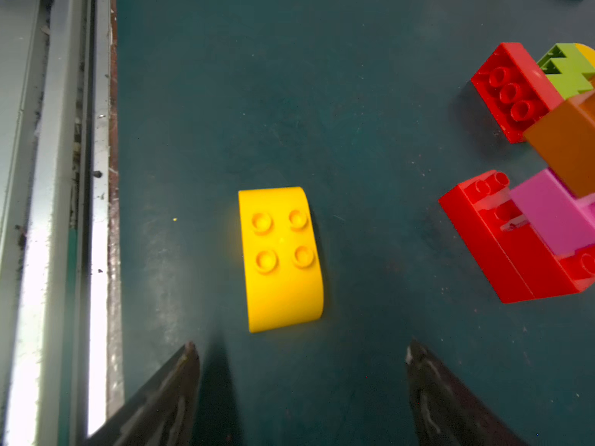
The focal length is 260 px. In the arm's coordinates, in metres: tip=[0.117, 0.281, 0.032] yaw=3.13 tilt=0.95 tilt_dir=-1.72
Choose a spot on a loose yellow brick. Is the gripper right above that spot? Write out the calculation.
Loose yellow brick: at (281, 256)
Going straight down, the gripper lands at: (289, 358)
Error right in the image ≈ -0.007 m
Error up in the image ≈ 0.036 m
Image right, in the arm's axes = (cos(yaw), sin(yaw)) = (cos(3.13), sin(3.13)) = (-1.000, 0.012)
Image up, in the arm's axes = (-sin(yaw), cos(yaw)) = (-0.012, -1.000)
Move = error right × image right + error up × image up = -0.007 × (-1.000, 0.012) + 0.036 × (-0.012, -1.000) = (0.007, -0.036) m
New position = tip + move = (0.117, 0.281) + (0.007, -0.036) = (0.124, 0.245) m
Distance to move = √(0.007² + (-0.036)²) = 0.037 m
Lined up (within 0.02 m)? 0.037 ≥ 0.02, so no
